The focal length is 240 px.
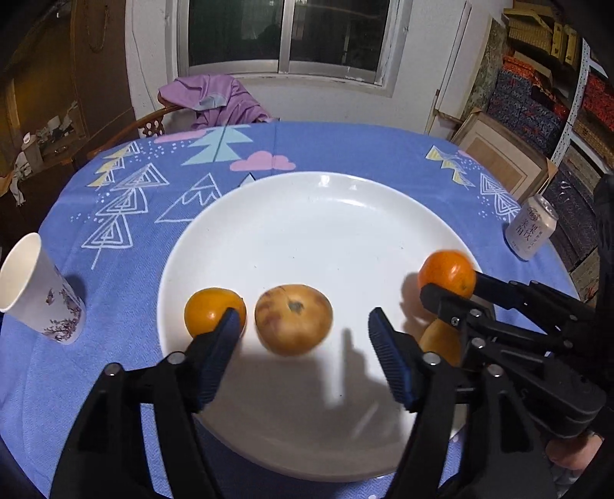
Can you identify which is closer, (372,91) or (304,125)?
(304,125)

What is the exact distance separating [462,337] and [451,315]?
22 millimetres

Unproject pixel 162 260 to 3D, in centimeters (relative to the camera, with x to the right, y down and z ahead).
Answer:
(-13.0, 0.6, 19.1)

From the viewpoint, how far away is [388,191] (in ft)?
0.76

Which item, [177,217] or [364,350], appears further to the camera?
[177,217]

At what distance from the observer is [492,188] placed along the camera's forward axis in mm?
345

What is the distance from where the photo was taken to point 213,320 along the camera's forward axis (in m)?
0.12

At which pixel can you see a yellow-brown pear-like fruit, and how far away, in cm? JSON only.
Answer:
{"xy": [293, 318], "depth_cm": 12.6}

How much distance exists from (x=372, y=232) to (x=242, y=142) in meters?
0.25

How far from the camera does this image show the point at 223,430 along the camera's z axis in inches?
3.48

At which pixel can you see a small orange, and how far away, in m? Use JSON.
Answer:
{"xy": [209, 311], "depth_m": 0.122}

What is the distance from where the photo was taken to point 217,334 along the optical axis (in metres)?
0.09

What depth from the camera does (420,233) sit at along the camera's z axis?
21.7 cm

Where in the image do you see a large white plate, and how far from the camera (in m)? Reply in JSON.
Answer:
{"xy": [307, 230], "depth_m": 0.217}

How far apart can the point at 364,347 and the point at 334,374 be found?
30 mm

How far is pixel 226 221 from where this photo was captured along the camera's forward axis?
0.633 ft

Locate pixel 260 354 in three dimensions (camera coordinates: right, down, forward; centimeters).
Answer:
(-2.8, 6.6, 14.4)

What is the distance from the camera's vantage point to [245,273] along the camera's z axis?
0.599 feet

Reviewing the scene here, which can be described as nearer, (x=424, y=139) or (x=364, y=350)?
(x=364, y=350)

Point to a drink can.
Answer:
[531,227]

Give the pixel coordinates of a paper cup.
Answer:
(34, 291)

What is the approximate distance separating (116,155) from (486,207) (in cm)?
66.9
